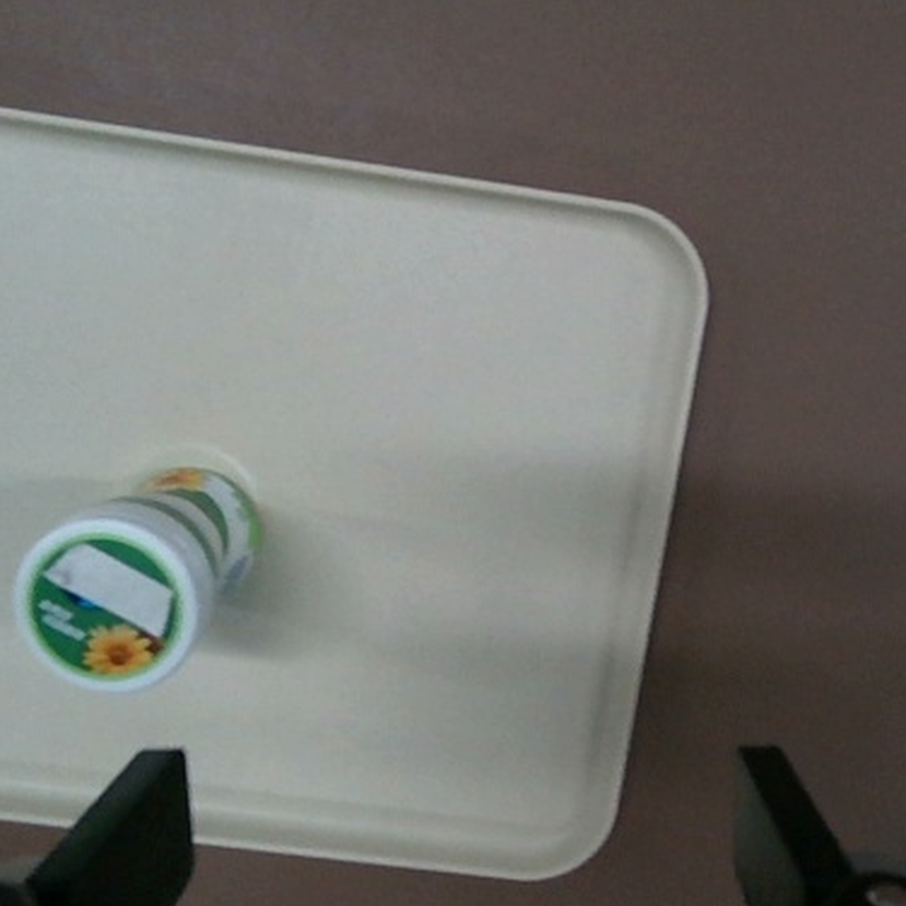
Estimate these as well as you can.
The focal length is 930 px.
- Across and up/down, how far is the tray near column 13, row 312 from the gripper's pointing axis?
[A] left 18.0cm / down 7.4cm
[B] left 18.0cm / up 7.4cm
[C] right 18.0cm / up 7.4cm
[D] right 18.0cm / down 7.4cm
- [B]
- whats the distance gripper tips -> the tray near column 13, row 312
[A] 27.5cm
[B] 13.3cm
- [A]
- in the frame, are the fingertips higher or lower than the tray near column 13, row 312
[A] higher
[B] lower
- [B]
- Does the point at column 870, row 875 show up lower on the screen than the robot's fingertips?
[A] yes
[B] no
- [A]
